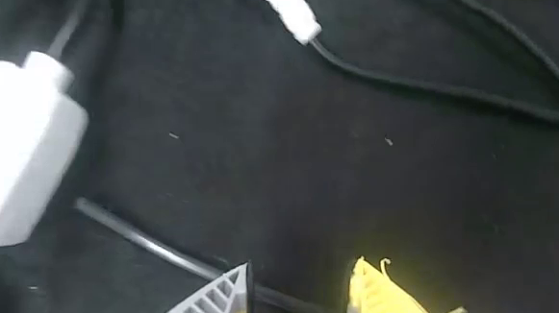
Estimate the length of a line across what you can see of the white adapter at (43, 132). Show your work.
Real span: about 4.9 cm
Edges: (43, 54), (43, 211)
Span in pixels = 211 - 54 = 157 px
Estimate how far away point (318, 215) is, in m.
0.152
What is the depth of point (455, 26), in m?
0.159
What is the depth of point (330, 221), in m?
0.153
